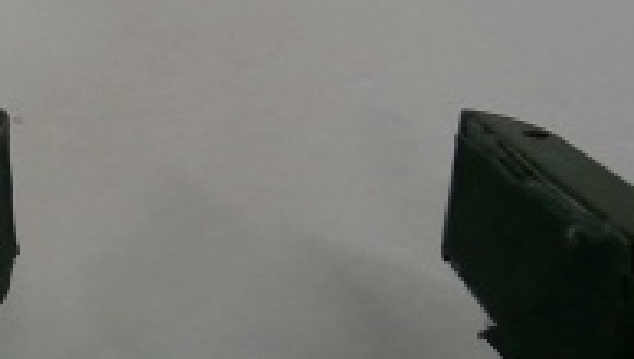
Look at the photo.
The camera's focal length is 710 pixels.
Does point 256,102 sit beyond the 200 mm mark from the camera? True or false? false
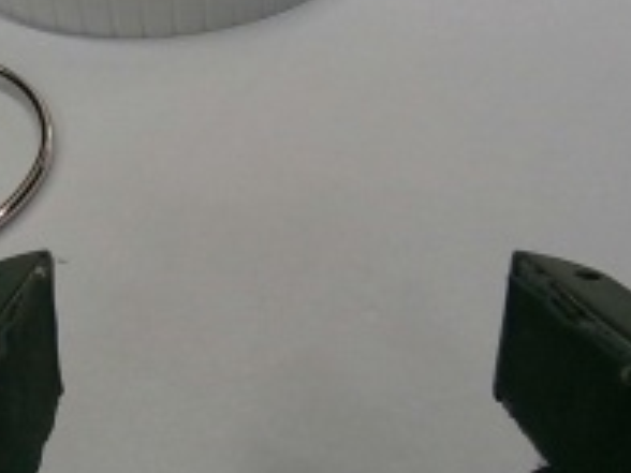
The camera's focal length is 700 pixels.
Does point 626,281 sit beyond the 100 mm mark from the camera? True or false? true
